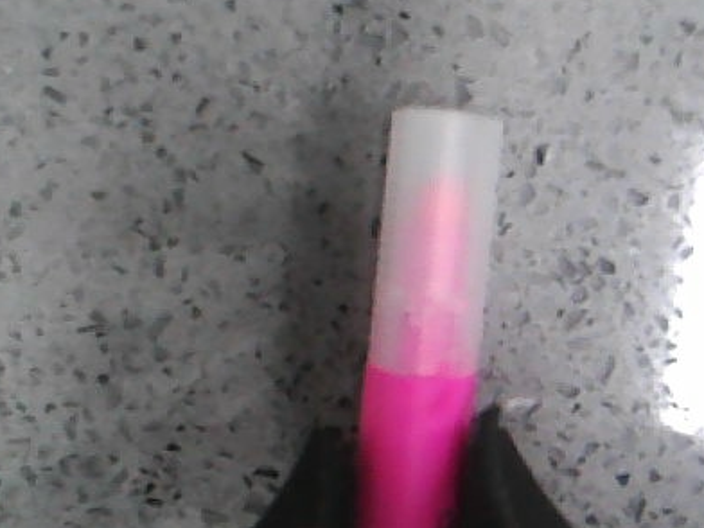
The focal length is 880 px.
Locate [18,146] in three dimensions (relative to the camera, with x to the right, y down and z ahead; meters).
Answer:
(-0.050, -0.018, 0.139)

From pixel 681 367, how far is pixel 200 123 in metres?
0.079

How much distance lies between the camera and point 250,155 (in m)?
0.133

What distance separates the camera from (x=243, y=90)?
0.434 ft

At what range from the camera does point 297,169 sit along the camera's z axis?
131 millimetres

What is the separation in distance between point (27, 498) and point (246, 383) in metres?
0.039

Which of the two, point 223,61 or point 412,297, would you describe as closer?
point 412,297

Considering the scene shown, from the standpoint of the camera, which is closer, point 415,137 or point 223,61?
point 415,137

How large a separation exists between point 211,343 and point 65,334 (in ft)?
0.075

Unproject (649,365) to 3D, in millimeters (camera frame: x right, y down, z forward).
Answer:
(42, 14, 124)

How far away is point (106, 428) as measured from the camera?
0.455ft

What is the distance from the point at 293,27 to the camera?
13.1cm

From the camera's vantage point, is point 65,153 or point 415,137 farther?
point 65,153

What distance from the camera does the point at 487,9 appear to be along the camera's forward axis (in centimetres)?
12.6

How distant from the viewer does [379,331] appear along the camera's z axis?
11.1 centimetres

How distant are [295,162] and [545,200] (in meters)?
0.037

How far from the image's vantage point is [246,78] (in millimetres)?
132

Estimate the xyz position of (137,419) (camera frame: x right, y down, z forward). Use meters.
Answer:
(-0.032, 0.023, 0.138)

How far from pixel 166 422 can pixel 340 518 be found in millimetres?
52

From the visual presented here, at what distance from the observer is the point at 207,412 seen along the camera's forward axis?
136 millimetres

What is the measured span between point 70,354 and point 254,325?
29 mm
